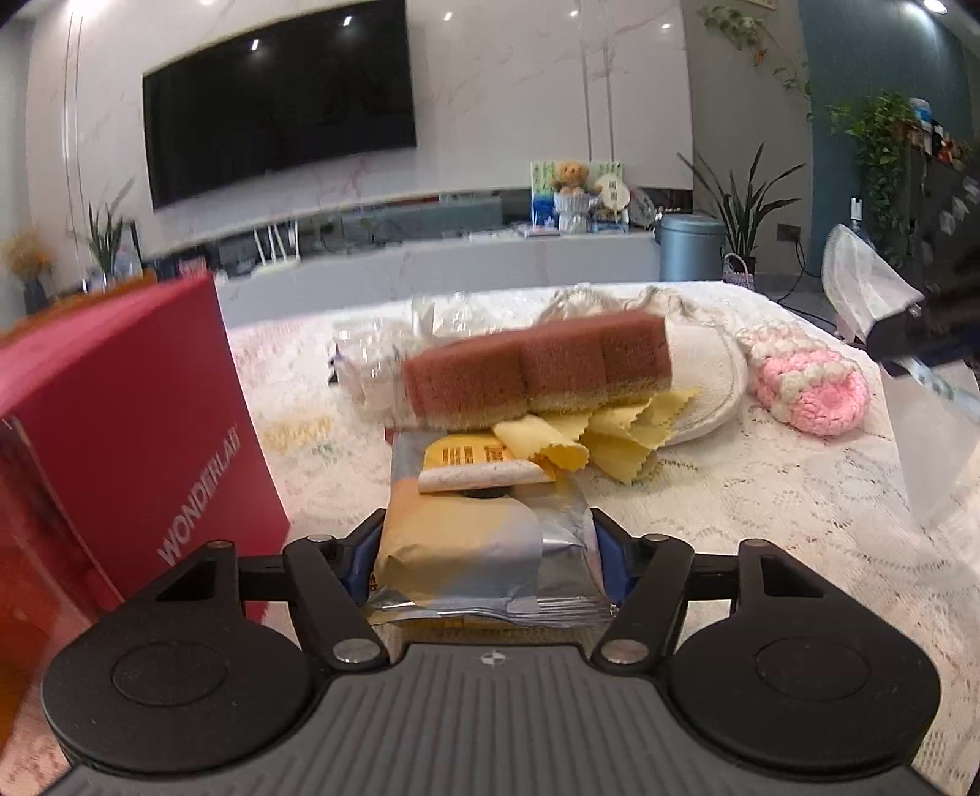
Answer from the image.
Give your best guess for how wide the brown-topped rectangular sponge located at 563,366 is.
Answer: 3.4 centimeters.
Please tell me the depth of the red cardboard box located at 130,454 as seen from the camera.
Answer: 8.5 centimeters.
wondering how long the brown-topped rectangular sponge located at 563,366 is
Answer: 10.9 centimeters.
